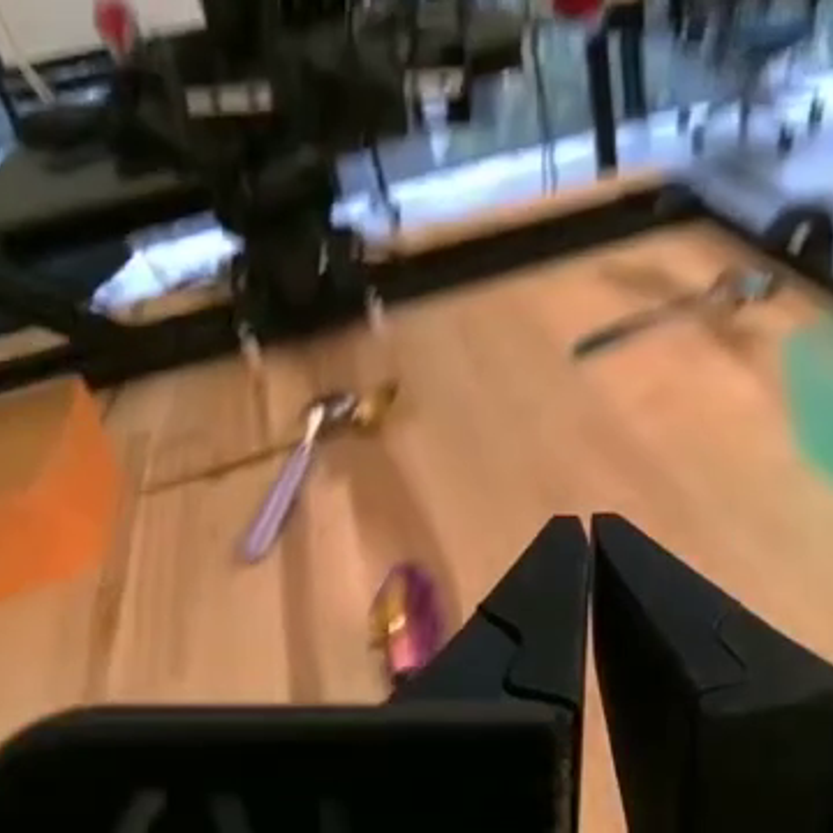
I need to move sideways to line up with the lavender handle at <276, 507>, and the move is 153 mm to the left.
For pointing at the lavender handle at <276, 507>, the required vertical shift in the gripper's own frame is down.
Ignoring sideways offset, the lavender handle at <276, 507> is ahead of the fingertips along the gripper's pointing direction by 307 mm.
